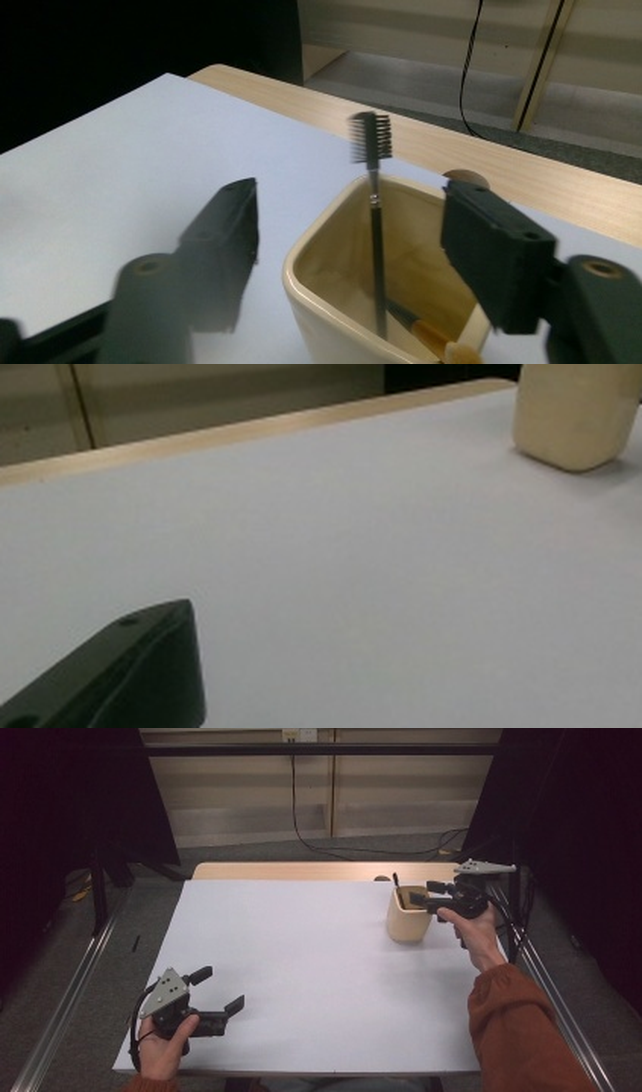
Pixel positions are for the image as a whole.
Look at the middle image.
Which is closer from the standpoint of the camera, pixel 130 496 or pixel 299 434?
pixel 130 496

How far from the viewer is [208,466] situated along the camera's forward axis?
1.458 feet

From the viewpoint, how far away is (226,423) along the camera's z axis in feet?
5.633

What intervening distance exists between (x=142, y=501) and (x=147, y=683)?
0.334 metres

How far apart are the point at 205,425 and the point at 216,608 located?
1479 mm

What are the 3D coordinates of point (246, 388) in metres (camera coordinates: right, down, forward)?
(-0.211, -0.464, 1.704)

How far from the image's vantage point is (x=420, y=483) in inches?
16.47

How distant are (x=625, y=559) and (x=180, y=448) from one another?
1.286ft

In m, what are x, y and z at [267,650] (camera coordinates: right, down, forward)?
(-0.025, 0.049, 0.260)

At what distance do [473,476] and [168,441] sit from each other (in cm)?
29.1

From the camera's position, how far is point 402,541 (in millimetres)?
343

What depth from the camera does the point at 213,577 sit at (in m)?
0.313

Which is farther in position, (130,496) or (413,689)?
(130,496)

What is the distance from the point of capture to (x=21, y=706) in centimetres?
6.6

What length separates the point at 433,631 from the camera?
0.269 m

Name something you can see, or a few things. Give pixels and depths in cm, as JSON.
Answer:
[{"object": "cup", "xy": [585, 390], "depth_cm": 39.9}]

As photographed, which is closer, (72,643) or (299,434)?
(72,643)

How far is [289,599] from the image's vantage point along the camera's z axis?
29.3cm
